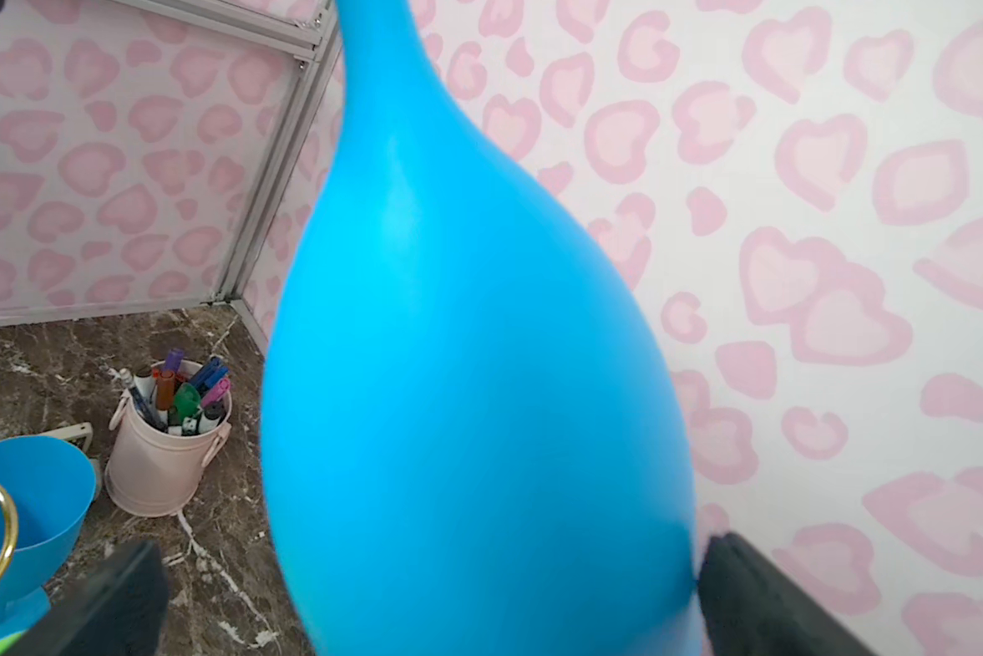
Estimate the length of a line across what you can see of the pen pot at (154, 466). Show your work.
Real size: about 9.7 cm
Edge pixels: (110, 455), (215, 454)
Apparent size = sqrt((215 - 110)^2 + (455 - 454)^2) = 105 px
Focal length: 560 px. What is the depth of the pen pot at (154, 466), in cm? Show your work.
Depth = focal length * real size / apparent size = 560 * 9.7 / 105 = 51.7 cm
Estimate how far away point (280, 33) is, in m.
0.690
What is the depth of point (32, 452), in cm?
40.4
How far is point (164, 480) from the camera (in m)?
0.540
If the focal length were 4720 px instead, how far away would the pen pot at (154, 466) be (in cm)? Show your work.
Depth = focal length * real size / apparent size = 4720 * 9.7 / 105 = 436.0 cm
